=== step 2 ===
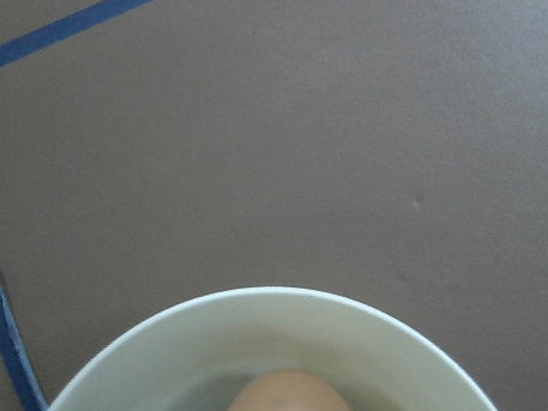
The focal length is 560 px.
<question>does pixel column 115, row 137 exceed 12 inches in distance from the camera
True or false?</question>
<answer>False.</answer>
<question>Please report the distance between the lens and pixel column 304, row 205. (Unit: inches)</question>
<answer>~7.9 inches.</answer>
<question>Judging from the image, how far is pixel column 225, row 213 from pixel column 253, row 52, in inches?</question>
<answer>~2.8 inches.</answer>
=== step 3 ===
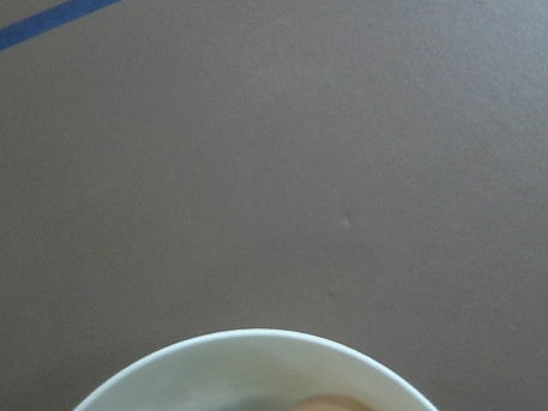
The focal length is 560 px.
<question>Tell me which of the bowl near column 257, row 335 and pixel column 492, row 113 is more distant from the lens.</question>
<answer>Pixel column 492, row 113.</answer>
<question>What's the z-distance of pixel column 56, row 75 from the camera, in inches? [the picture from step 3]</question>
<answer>~8.7 inches.</answer>
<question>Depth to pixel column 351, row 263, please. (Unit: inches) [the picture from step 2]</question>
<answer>~7.6 inches.</answer>
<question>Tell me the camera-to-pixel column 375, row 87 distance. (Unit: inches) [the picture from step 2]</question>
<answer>~8.7 inches.</answer>
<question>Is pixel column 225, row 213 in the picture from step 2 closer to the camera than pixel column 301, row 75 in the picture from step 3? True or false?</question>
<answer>True.</answer>
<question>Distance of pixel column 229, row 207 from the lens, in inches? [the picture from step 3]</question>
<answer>~8.1 inches.</answer>
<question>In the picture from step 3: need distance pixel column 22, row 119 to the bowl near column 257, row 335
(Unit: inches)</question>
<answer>~4.9 inches.</answer>
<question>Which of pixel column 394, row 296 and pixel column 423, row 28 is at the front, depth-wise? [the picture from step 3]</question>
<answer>Pixel column 394, row 296.</answer>
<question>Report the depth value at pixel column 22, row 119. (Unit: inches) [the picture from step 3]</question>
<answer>~8.4 inches.</answer>
